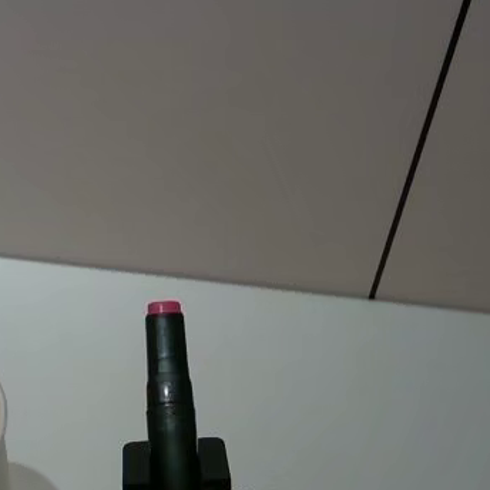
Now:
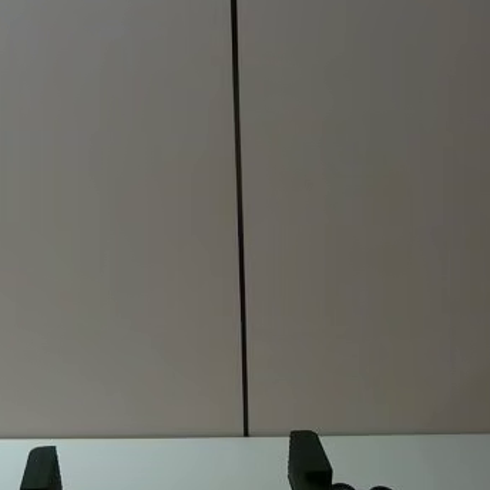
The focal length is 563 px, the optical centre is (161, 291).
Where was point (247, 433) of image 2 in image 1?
[373, 295]
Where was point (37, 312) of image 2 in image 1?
[143, 116]
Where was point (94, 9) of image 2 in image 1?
out of view
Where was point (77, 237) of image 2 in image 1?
[218, 13]
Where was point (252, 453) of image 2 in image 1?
[381, 321]
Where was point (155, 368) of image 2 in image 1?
[283, 206]
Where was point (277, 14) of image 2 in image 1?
out of view
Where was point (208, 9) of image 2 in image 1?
out of view
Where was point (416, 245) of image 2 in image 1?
out of view
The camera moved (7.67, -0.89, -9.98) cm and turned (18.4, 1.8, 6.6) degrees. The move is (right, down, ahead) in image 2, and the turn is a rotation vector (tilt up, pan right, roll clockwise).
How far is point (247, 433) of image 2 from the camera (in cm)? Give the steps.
In image 1: (373, 295)
Lens distortion: small
With the camera's turn undone = (373, 295) rotated by (-18.4, -1.8, -6.6) degrees = (372, 456)
Disparity in x = 372 - 247 = 125 px
Pixels from centre = 372 - 161 = 211 px
Depth = (focal length × move right - pixels from centre × move ahead) / disparity = (563 × 7.67 - 211 × (-9.98)) / 125 = (4318.21 - (-2105.78)) / 125 = 6423.99 / 125 = 51.4 cm
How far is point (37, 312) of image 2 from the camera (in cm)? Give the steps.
In image 1: (143, 116)
Lens distortion: small
With the camera's turn undone = (143, 116) rotated by (-18.4, -1.8, -6.6) degrees = (117, 306)
Disparity in x = 117 - 37 = 80 px
Pixels from centre = 117 - 161 = -44 px
Depth = (focal length × move right - pixels from centre × move ahead) / disparity = (563 × 7.67 - (-44) × (-9.98)) / 80 = (4318.21 - 439.12) / 80 = 3879.09 / 80 = 48.5 cm
